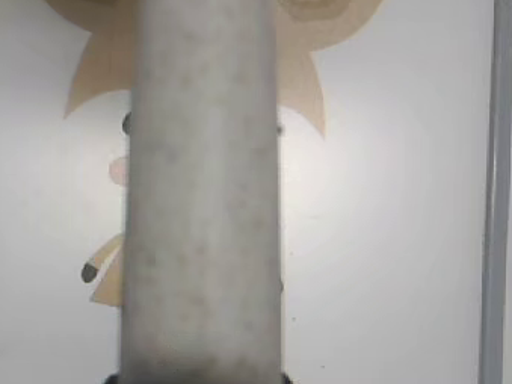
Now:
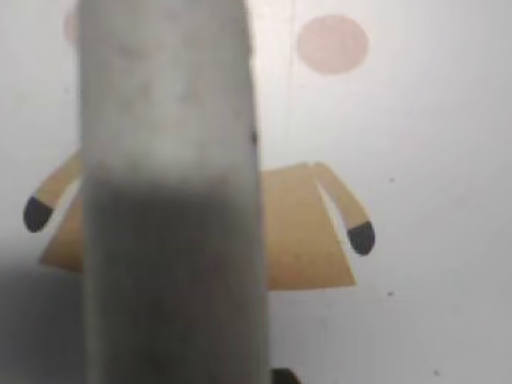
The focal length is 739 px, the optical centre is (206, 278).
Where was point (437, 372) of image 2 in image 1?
[323, 367]
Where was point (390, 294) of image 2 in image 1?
[293, 319]
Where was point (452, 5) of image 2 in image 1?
[319, 161]
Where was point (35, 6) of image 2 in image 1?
[94, 160]
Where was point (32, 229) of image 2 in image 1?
[86, 281]
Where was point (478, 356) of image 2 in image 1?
[346, 356]
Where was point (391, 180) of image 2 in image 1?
[291, 254]
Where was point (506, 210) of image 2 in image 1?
[356, 271]
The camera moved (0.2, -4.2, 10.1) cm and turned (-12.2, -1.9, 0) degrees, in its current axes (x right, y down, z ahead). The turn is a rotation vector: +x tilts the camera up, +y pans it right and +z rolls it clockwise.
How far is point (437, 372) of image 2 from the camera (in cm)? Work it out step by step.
Same point in image 1: (323, 367)
Lens distortion: small
With the camera's turn undone = (323, 367) rotated by (12.2, 1.9, 0) degrees = (348, 209)
Disparity in y = 209 - 372 = -163 px
Pixels from centre = 209 - 278 = -69 px
Depth = (focal length · move down - pixels from centre · move ahead) / disparity = (739 · (-4.2) - (-69) · 10.1) / (-163) = (-3103.8 - (-696.9)) / (-163) = -2406.9 / (-163) = 14.8 cm
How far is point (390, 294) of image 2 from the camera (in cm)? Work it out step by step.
Same point in image 1: (293, 319)
Lens distortion: small
With the camera's turn undone = (293, 319) rotated by (12.2, 1.9, 0) degrees = (319, 160)
Disparity in y = 160 - 294 = -134 px
Pixels from centre = 160 - 278 = -118 px
Depth = (focal length · move down - pixels from centre · move ahead) / disparity = (739 · (-4.2) - (-118) · 10.1) / (-134) = (-3103.8 - (-1191.8)) / (-134) = -1912 / (-134) = 14.3 cm
